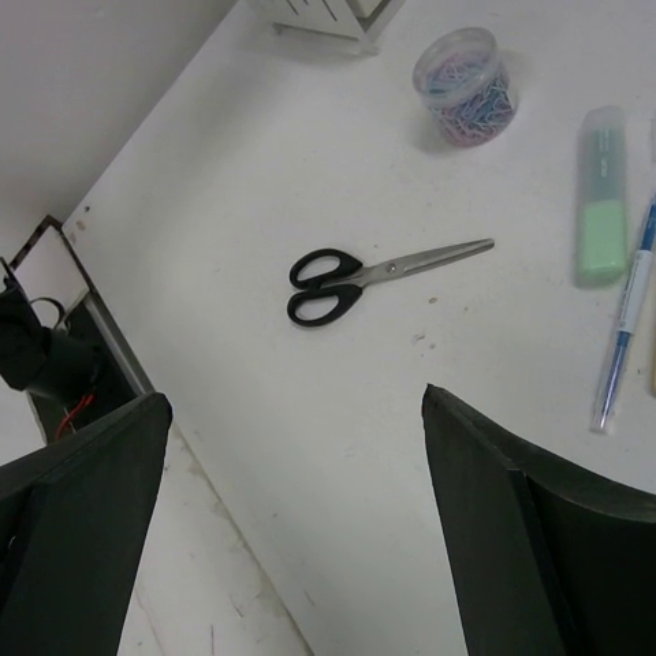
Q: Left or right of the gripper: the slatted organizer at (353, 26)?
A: Right, that's it.
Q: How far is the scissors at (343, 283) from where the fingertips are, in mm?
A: That's about 258 millimetres.
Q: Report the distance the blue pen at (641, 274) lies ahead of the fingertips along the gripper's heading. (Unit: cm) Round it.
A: 12 centimetres ahead.
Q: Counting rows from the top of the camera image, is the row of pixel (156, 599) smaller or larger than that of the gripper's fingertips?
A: The row number is larger for pixel (156, 599).
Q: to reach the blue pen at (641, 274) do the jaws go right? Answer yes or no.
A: yes
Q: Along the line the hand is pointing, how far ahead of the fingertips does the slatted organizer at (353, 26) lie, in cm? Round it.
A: The slatted organizer at (353, 26): 43 centimetres.
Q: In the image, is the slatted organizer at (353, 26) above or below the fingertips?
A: In the image, the slatted organizer at (353, 26) is above the fingertips.
